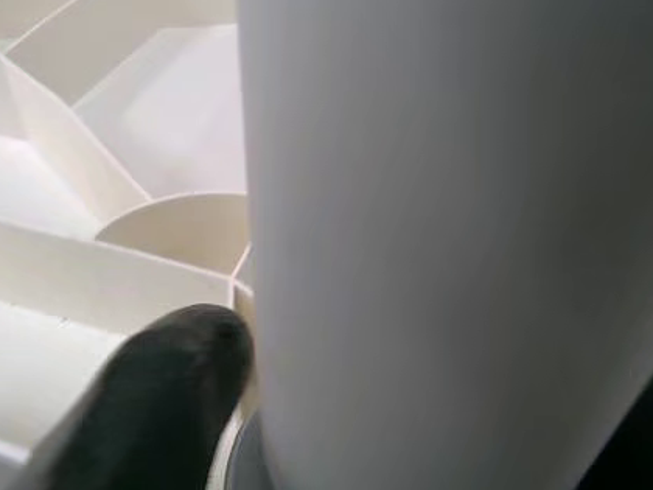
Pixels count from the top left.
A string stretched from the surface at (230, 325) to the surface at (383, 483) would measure 3.6 cm.
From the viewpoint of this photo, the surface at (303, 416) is 6.1 cm away.
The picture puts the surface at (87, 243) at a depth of 15.8 cm.
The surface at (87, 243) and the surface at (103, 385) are 9.5 cm apart.
